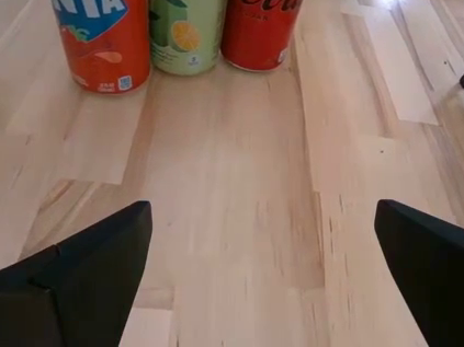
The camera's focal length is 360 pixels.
Of two statements, 'the orange Fanta can at (97, 16) is left of the centre' and 'the orange Fanta can at (97, 16) is right of the centre', which is true, the first or the second?
=> the first
For an observer opposite the camera and looking at it, does the orange Fanta can at (97, 16) appear to the left of the red Coca-Cola can at (266, 7)?
=> no
Tracing a straight line with your finger from the red Coca-Cola can at (266, 7) toward the green Calamansi can at (188, 10), do you move right or left?
=> left
